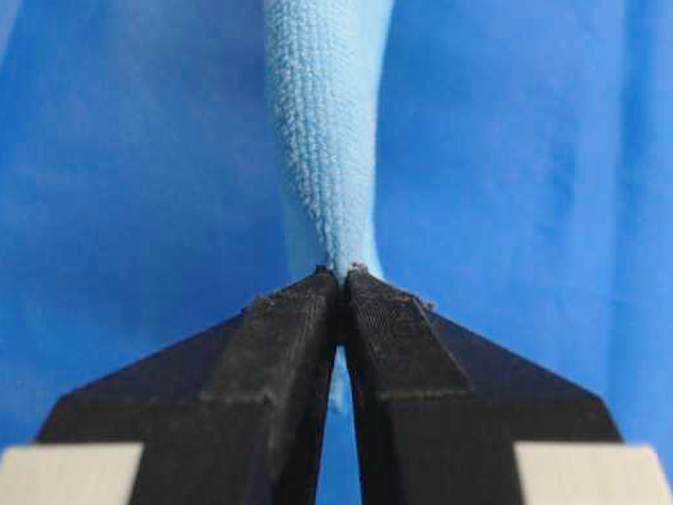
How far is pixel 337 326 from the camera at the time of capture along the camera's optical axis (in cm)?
15.5

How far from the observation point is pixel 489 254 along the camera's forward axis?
0.352 meters

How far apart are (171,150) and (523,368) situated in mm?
269

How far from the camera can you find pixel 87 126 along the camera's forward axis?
350 millimetres

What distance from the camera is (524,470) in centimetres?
7.8

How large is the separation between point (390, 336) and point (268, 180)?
23.3 centimetres

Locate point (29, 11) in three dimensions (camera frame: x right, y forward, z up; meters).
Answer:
(-0.136, 0.363, 0.107)

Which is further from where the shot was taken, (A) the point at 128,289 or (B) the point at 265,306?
(A) the point at 128,289

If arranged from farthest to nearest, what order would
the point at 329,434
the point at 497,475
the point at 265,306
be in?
1. the point at 329,434
2. the point at 265,306
3. the point at 497,475

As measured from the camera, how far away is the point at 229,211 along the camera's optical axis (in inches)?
13.31

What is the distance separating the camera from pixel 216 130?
354 millimetres

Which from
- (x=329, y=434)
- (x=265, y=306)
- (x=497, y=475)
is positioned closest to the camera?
(x=497, y=475)

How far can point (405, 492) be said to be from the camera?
0.083m

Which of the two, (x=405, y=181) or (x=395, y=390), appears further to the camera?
(x=405, y=181)

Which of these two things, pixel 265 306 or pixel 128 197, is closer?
pixel 265 306

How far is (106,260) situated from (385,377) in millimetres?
247

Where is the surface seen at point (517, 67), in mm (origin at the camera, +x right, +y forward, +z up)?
(79, 364, 81)

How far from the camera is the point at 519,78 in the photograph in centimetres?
36.3

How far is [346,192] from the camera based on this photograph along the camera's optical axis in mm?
161

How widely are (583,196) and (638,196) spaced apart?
0.025m

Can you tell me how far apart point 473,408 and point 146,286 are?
0.250 meters

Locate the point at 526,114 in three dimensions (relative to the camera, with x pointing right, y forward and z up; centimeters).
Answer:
(8.3, 36.0, 6.0)

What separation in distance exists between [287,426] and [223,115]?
0.271 m
